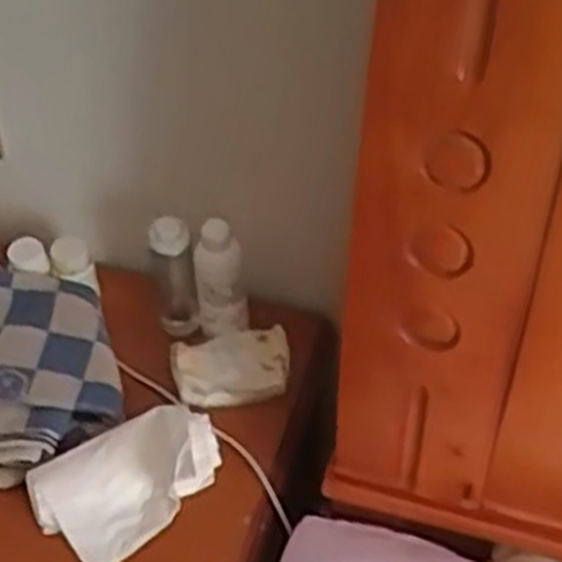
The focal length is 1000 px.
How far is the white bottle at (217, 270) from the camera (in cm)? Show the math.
Edges: (213, 217), (225, 333)
Physical size ≈ 10.9 cm
Size in the image = √((225 - 213)² + (333 - 217)²) = 117 px
Depth = focal length × physical size / size in the image = 1000 × 10.9 / 117 = 93.2 cm
